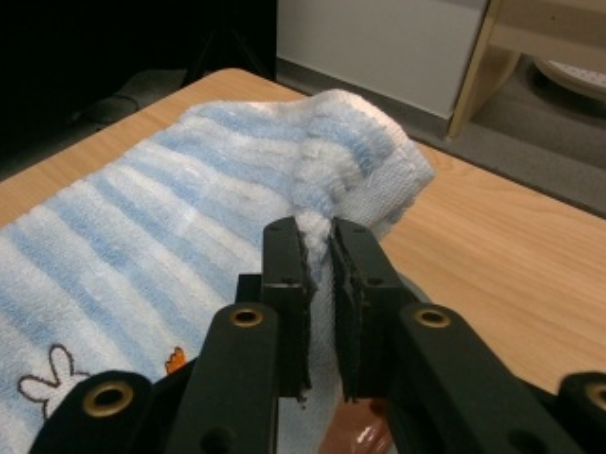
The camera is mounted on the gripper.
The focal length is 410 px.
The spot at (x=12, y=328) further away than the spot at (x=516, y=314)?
No
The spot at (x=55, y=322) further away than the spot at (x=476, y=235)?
No
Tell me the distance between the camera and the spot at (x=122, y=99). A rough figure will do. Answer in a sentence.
Its depth is about 61 inches.
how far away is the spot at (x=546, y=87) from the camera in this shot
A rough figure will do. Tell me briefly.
Maybe 64 inches.
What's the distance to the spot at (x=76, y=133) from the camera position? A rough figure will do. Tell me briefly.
About 56 inches from the camera.
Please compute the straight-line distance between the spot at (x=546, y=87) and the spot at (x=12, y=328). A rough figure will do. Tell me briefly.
Somewhere around 75 inches.
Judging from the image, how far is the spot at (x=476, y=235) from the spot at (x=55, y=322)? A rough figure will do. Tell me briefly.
Around 11 inches.
